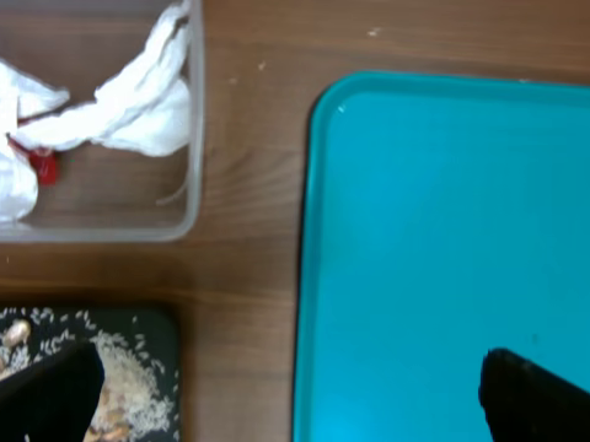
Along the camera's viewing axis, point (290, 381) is 0.352 m out.
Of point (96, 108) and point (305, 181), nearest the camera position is point (96, 108).
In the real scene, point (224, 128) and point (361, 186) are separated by 0.126 m, point to point.
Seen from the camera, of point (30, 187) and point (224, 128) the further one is point (224, 128).
